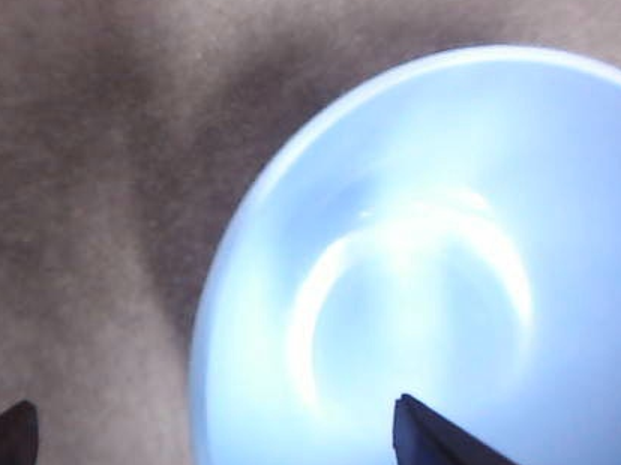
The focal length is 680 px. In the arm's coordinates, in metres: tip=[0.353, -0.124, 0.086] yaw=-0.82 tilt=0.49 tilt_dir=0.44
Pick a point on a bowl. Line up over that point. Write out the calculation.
Bowl: at (447, 329)
Spot straight below the gripper: (216, 412)
Offset right in the picture ≈ 0.071 m
Offset up in the picture ≈ 0.016 m
Picture right, in the arm's axes = (cos(yaw), sin(yaw)) = (cos(-0.82), sin(-0.82)) = (0.682, -0.731)
Picture up, in the arm's axes = (-sin(yaw), cos(yaw)) = (0.731, 0.682)
Move = offset right × picture right + offset up × picture up = 0.071 × (0.682, -0.731) + 0.016 × (0.731, 0.682) = (0.060, -0.041) m
Target = tip + move = (0.353, -0.124) + (0.060, -0.041) = (0.413, -0.165) m
Length of the move = √(0.060² + (-0.041)²) = 0.073 m
Lined up to begin with (within 0.02 m)? 0.073 ≥ 0.02, so no
